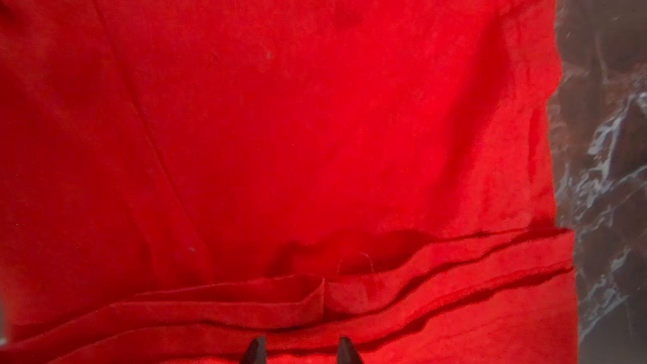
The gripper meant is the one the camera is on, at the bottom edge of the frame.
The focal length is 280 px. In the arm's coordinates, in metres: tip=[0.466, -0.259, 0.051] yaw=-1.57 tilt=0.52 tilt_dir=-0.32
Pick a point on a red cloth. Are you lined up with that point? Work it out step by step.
Red cloth: at (245, 136)
Where the gripper would land: (289, 329)
Offset right in the picture ≈ -0.017 m
Offset up in the picture ≈ 0.075 m
Picture right, in the arm's axes = (cos(yaw), sin(yaw)) = (cos(-1.57), sin(-1.57)) = (0.001, -1.000)
Picture up, in the arm's axes = (-sin(yaw), cos(yaw)) = (1.000, 0.001)
Move = offset right × picture right + offset up × picture up = -0.017 × (0.001, -1.000) + 0.075 × (1.000, 0.001) = (0.075, 0.017) m
New position = tip + move = (0.466, -0.259) + (0.075, 0.017) = (0.541, -0.242) m
Distance to move = √(0.075² + 0.017²) = 0.077 m
Lined up (within 0.02 m)? 0.077 ≥ 0.02, so no
